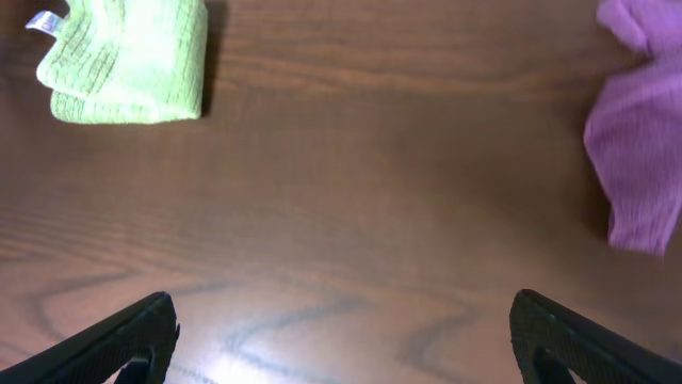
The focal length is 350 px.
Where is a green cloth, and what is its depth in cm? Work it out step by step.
Pixel: (122, 64)
Edge pixels: (41, 61), (204, 61)
Apparent span = 204 - 41 = 163 px
Actual span ~ 14.6 cm
Depth = focal length * actual span / apparent span = 350 * 14.6 / 163 = 31.3 cm
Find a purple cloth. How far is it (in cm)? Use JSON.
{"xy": [633, 131], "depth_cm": 25.6}
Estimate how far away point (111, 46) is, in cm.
32.7
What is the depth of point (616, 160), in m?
0.256
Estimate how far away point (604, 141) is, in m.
0.263
